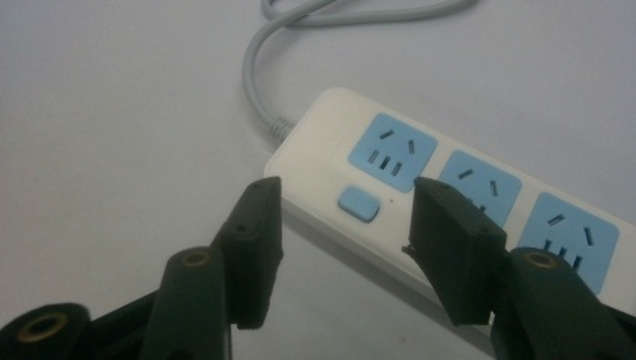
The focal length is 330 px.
Longest side of the small blue switch — how long (centimeters)? Answer: 1.8 centimetres
Give a pixel on the strip, and its distance along the optical axis in centimeters. Answer: (x=482, y=179), 15.1 centimetres
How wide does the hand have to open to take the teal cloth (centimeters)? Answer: No teal cloth in view
